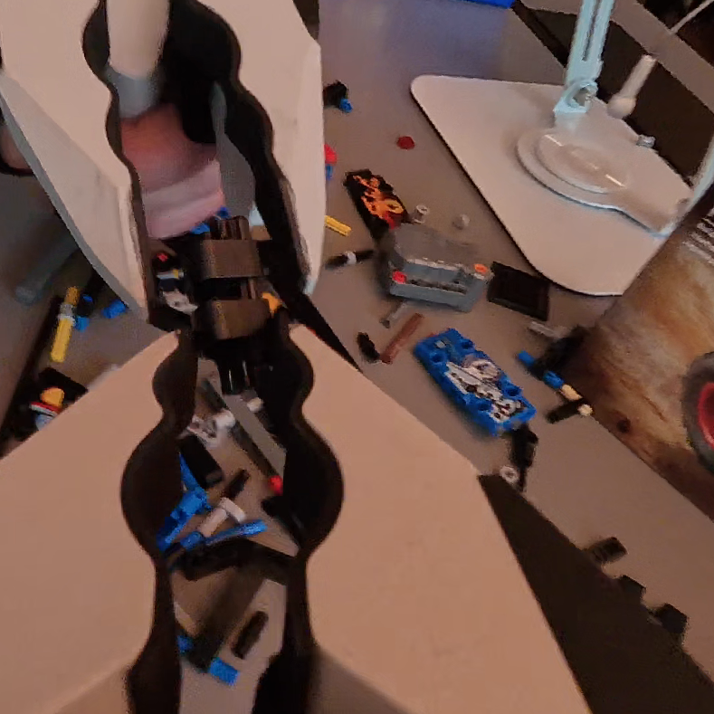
nearer the camera? the spot at pixel (24, 10) or the spot at pixel (397, 382)
the spot at pixel (24, 10)
dist the spot at pixel (127, 461) to the spot at pixel (397, 382)? No need to be exact. Spell it out.
ten inches
Where along the depth axis is the spot at pixel (127, 461), counting from the camera? No need to be exact. Spell it out.
four inches
Tell me the distance from the viewpoint to the spot at pixel (473, 42). No need to be exact. Spell it out.
twenty-five inches
How do the spot at pixel (600, 381) and the spot at pixel (41, 627) compare, which is closer to the camera?
the spot at pixel (41, 627)
Straight-line distance, the spot at pixel (41, 627) to the spot at pixel (637, 115)? No need to be exact. Spell it out.
twenty-five inches
How far is the spot at pixel (637, 115) from where the picture was taken? No need to be exact. Spell it out.
twenty-four inches
how far is it the spot at pixel (473, 42) to the spot at pixel (24, 10)
No need to be exact. Spell it out.
twenty-one inches
